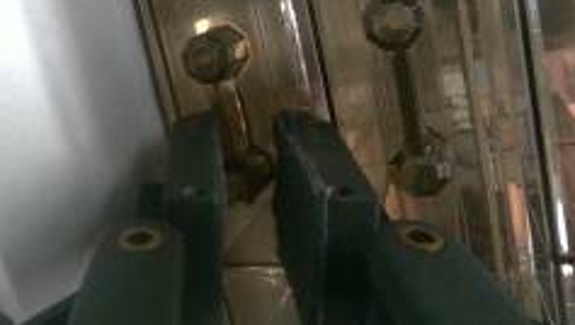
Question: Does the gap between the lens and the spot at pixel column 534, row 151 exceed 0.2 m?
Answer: no

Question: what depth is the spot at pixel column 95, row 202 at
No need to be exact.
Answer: 0.09 m

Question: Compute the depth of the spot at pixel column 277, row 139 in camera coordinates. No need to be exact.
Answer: 0.09 m

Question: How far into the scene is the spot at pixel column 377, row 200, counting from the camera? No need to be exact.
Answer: 0.07 m

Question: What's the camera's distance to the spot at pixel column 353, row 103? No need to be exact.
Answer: 0.09 m

